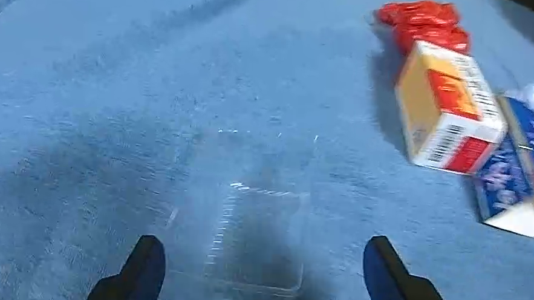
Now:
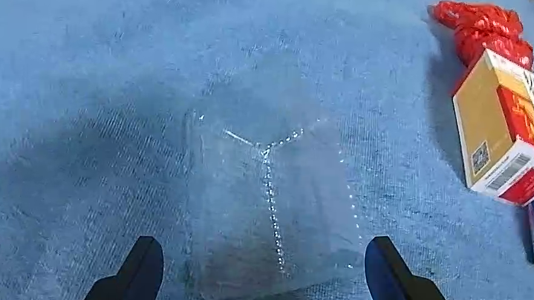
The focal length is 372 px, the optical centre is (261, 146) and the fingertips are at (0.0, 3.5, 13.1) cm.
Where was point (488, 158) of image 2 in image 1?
[425, 134]
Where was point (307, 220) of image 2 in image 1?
[277, 211]
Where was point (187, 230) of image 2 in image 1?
[175, 230]
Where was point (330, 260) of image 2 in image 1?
[303, 247]
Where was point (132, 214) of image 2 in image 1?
[125, 221]
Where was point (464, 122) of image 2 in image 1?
[404, 106]
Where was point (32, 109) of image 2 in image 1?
[29, 133]
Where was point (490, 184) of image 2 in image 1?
[430, 156]
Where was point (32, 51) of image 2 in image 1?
[25, 83]
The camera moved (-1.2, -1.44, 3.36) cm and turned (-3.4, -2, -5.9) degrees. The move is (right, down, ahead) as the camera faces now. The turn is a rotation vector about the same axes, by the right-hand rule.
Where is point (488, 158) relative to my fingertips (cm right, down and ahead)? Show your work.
In image 1: (425, 134)
Lens distortion: too large to triangulate
Depth by eye ~ 16.7 cm
Right of the camera ~ 11.8 cm
Down from the camera ~ 0.6 cm
Offset = (right, down, depth) - fingertips = (11.8, 0.6, 16.7) - (0.0, 3.5, 13.1) = (11.8, -2.9, 3.6) cm
Between the fingers? no
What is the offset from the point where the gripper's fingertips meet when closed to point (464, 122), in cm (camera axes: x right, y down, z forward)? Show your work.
In image 1: (404, 106)
Lens distortion: too large to triangulate
Depth by eye ~ 20.1 cm
Right of the camera ~ 12.3 cm
Down from the camera ~ -1.4 cm
Offset = (right, down, depth) - fingertips = (12.3, -1.4, 20.1) - (0.0, 3.5, 13.1) = (12.3, -4.9, 7.0) cm
Between the fingers? no
